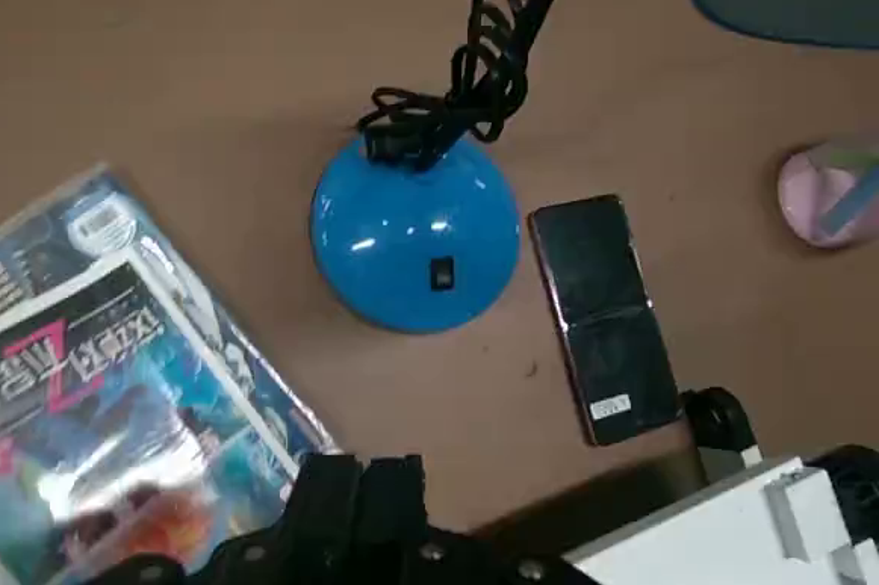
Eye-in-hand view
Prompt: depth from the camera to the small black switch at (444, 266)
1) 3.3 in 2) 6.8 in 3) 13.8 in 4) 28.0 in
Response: 3

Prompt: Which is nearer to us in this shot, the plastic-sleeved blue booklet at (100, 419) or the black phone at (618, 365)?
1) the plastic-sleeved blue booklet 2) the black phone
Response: 1

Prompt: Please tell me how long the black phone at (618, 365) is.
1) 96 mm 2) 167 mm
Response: 2

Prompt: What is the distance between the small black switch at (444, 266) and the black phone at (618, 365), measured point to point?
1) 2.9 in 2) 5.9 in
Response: 2

